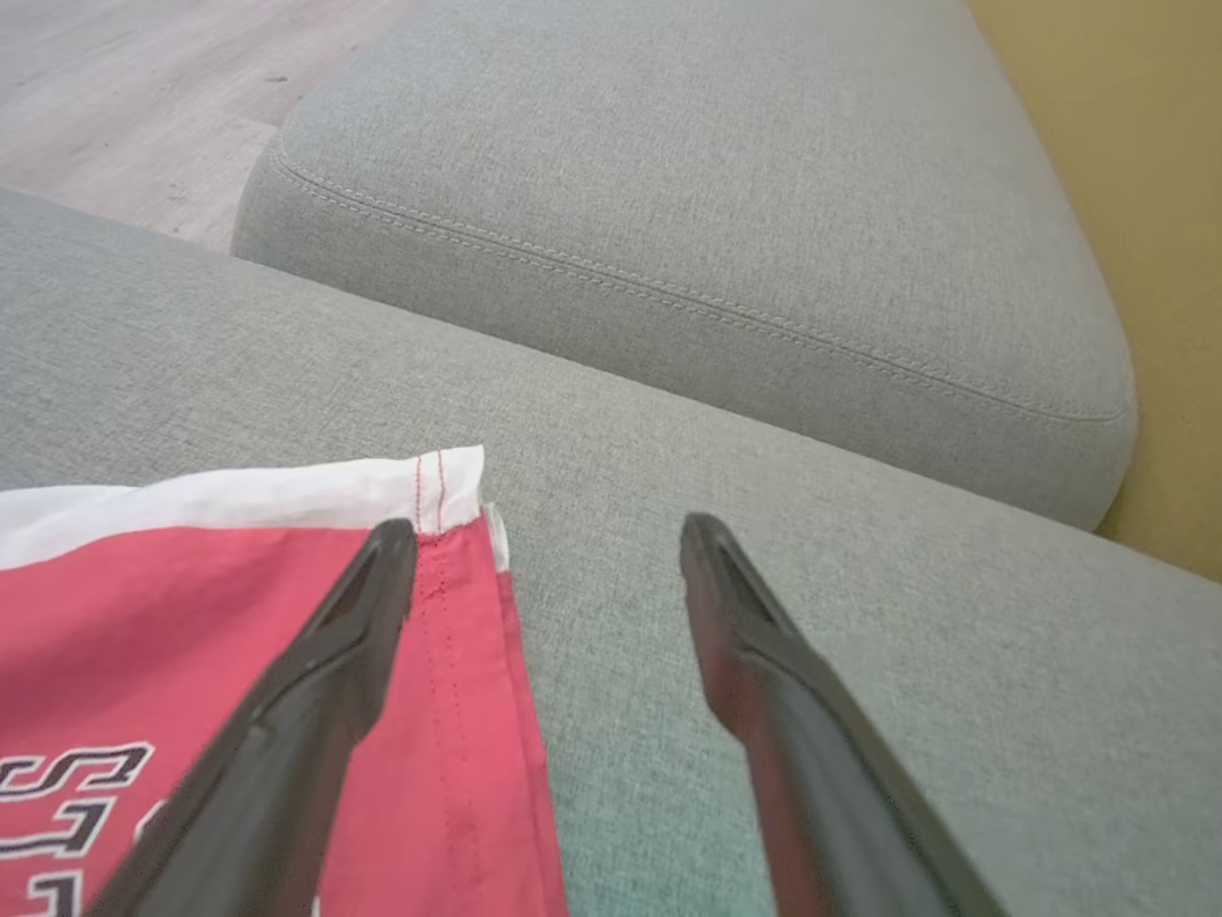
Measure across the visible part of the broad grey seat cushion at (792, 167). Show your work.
Actual size ≈ 48.7 cm
Edge pixels: (388, 38), (1095, 265)
Size in pixels = √((1095 − 388)² + (265 − 38)²) = 743 px
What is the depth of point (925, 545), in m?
0.22
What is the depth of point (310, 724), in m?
0.07
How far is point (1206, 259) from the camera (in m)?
0.38
